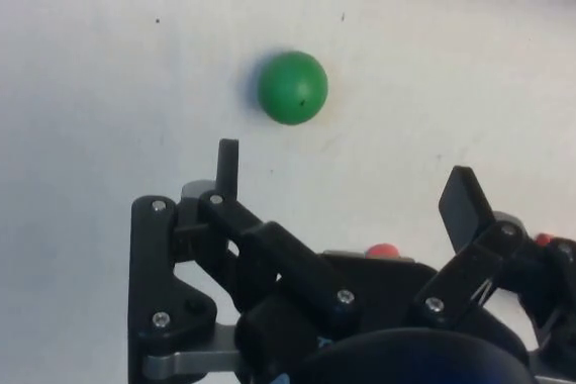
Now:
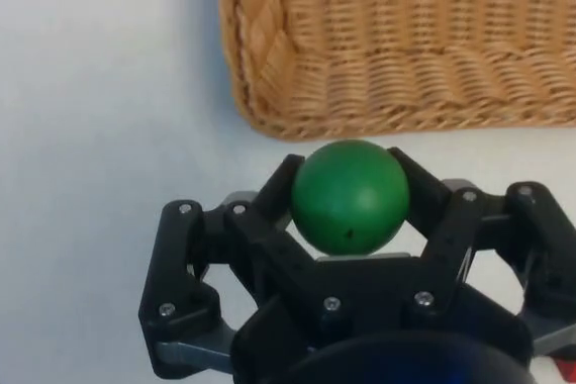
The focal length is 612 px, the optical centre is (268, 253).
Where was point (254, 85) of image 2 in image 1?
out of view
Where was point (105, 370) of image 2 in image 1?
[29, 219]
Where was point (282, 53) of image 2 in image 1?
out of view
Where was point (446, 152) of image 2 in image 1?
[494, 31]
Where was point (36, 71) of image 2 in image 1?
out of view
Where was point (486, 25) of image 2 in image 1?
out of view
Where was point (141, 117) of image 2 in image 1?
out of view
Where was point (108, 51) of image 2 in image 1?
out of view
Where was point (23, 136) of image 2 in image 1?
out of view
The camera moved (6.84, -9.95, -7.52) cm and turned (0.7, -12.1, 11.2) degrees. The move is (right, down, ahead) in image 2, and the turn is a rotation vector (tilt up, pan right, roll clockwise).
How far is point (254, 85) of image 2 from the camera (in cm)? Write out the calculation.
Match in image 1: out of view, so can't triangulate
Depth by eye ≈ 35.0 cm
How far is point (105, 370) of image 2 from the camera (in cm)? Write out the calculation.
Match in image 1: (29, 219)
Lens distortion: small
With the camera's turn undone = (29, 219) rotated by (-0.7, 12.1, -11.2) degrees = (167, 260)
Parallax in y = 260 - 370 = -110 px
Pixels from centre = 260 - 253 = 7 px
Depth = (focal length · move down - pixels from centre · move ahead) / parallax = (612 · (-9.95) - 7 · (-7.52)) / (-110) = (-6089.4 - (-52.64)) / (-110) = -6036.76 / (-110) = 54.9 cm
